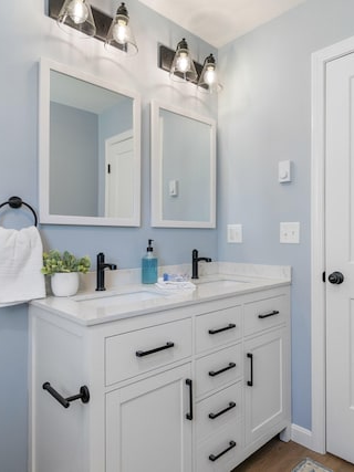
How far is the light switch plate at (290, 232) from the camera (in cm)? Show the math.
Endpoints: (289, 221), (289, 243)
Real size: about 12.6 cm
Apparent size = 243 - 221 = 22 px
Focal length: about 320 px
Depth = focal length * real size / apparent size = 320 * 12.6 / 22 = 183.3 cm
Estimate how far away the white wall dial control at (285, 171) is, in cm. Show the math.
Endpoints: (284, 160), (284, 183)
Real size: about 13.0 cm
Apparent size = 183 - 160 = 23 px
Depth = focal length * real size / apparent size = 320 * 13.0 / 23 = 180.9 cm
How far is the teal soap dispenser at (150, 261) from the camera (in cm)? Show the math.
Endpoints: (149, 238), (149, 284)
Real size: about 24.4 cm
Apparent size = 284 - 238 = 46 px
Depth = focal length * real size / apparent size = 320 * 24.4 / 46 = 169.7 cm
